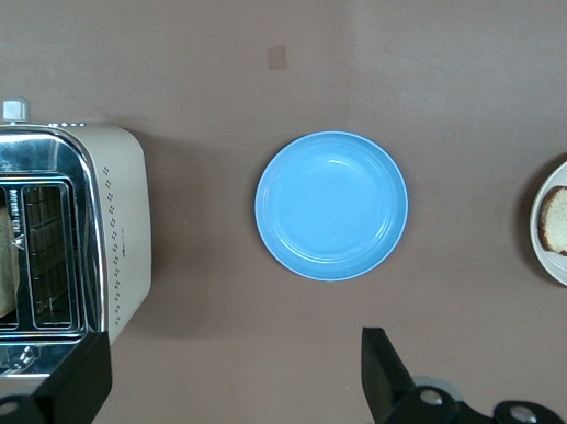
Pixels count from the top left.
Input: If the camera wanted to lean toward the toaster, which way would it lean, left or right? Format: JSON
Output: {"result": "left"}
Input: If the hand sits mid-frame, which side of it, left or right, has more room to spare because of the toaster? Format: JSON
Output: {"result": "right"}
